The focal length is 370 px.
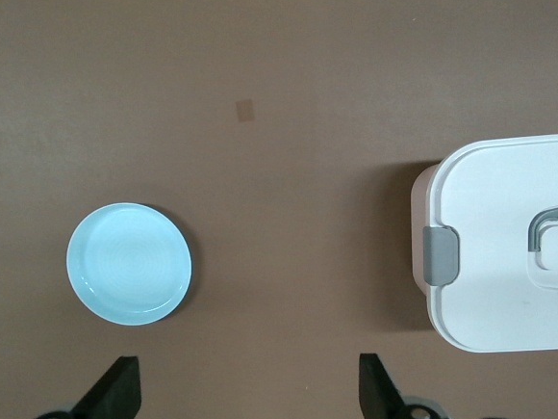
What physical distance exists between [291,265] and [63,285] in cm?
35.6

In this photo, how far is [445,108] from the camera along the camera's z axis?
0.532 meters

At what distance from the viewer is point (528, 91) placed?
52.8 cm

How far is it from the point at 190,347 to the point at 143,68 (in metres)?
0.421

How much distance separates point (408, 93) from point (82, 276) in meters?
0.552

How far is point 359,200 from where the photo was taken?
1.796ft

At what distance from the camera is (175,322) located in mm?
571

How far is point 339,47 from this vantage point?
526 millimetres

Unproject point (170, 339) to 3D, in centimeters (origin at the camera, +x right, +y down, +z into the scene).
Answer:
(-17.0, 20.4, 57.4)

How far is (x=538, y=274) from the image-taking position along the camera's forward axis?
15.88 inches

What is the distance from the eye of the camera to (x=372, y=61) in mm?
527

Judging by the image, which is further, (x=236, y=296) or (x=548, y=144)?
(x=236, y=296)

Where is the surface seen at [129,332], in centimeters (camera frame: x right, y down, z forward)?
(-23.5, 19.3, 57.4)

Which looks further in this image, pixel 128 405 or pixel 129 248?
pixel 129 248

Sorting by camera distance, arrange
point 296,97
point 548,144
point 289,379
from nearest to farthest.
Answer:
point 548,144 → point 296,97 → point 289,379

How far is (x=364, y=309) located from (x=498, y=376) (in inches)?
9.42

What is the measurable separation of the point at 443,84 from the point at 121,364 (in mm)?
541

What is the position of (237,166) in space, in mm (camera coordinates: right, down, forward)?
(-61, -63, 544)

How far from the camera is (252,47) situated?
0.527 m

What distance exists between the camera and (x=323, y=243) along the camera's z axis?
1.820 feet

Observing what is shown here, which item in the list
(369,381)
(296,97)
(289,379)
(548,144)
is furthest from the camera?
(289,379)

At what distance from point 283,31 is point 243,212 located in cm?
26.0
